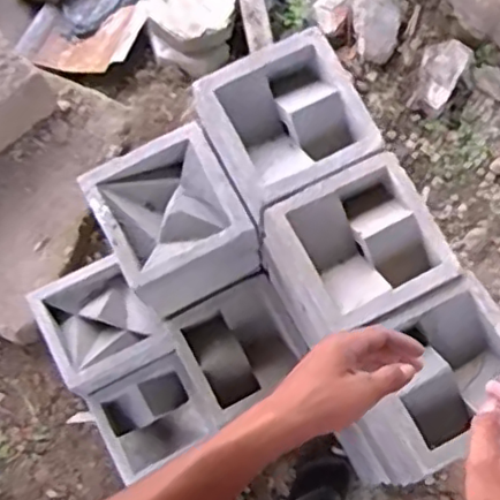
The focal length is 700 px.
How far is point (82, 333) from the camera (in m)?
1.310
